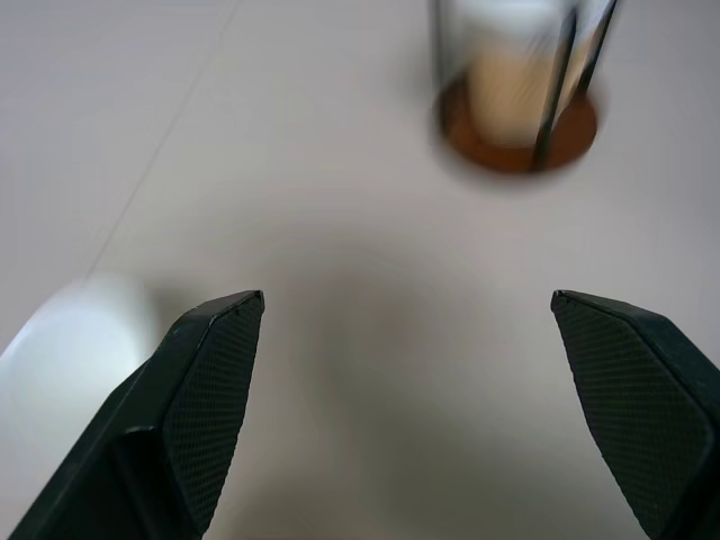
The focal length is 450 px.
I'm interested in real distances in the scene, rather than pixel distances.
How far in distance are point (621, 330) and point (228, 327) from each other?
0.069 m

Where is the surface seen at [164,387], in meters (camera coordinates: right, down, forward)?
(-0.027, 0.016, 0.062)

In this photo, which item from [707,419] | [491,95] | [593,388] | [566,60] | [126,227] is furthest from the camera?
[126,227]

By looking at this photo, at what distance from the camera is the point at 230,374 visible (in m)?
0.081

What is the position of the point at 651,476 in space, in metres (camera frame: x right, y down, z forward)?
(0.046, 0.032, 0.068)

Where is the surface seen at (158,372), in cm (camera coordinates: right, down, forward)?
(-3.0, 1.5, 6.5)

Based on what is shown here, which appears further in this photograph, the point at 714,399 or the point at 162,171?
the point at 162,171

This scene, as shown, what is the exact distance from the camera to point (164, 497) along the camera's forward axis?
6.2cm

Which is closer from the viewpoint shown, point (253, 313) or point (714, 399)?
point (714, 399)

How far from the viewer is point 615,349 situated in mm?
77

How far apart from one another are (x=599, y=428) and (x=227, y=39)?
40.7 cm

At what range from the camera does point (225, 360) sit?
7.9 cm

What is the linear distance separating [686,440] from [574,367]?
0.036 m

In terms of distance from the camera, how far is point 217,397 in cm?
7.4

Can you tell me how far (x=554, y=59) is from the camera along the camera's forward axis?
21.1cm

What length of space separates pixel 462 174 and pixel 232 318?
8.63 inches

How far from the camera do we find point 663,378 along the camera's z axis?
65 mm

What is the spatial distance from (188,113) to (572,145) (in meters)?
0.285

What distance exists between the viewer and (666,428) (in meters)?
0.065

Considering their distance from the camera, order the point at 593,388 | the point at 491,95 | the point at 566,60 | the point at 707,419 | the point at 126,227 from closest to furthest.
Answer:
1. the point at 707,419
2. the point at 593,388
3. the point at 566,60
4. the point at 491,95
5. the point at 126,227

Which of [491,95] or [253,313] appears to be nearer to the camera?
[253,313]

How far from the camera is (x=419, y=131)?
0.293m
